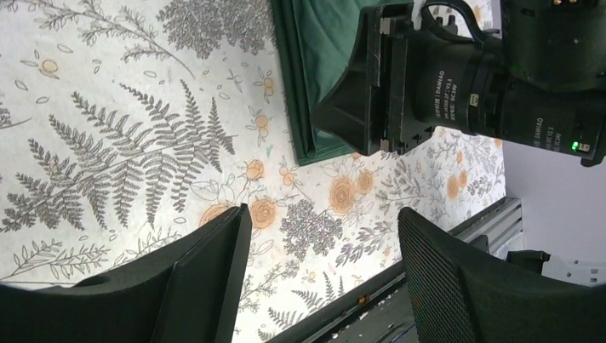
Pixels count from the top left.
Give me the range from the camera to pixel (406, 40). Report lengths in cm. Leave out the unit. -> 21.3
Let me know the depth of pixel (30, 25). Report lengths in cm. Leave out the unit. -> 22.3
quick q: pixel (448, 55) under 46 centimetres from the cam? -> yes
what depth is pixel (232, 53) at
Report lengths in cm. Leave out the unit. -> 31.2
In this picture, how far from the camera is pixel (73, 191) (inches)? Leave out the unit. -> 9.4
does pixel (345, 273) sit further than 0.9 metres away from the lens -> no
